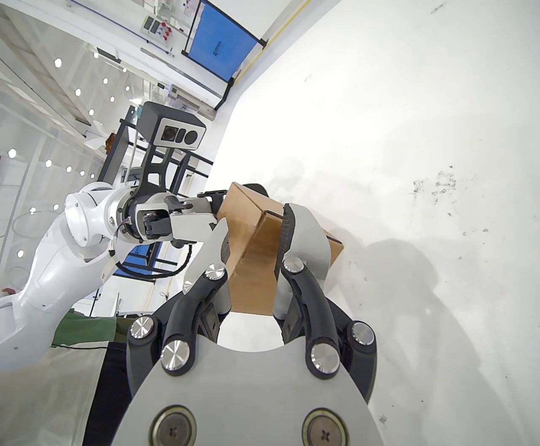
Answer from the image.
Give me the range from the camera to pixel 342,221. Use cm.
Close to 17.3 centimetres.
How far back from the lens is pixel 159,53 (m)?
Pixel 159,53 sits about 2.819 metres away.
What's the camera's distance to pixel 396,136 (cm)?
The camera is 15.2 centimetres from pixel 396,136.
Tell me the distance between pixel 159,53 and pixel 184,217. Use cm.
approx 386.5 centimetres
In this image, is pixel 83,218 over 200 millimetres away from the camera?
Yes
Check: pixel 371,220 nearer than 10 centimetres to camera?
No
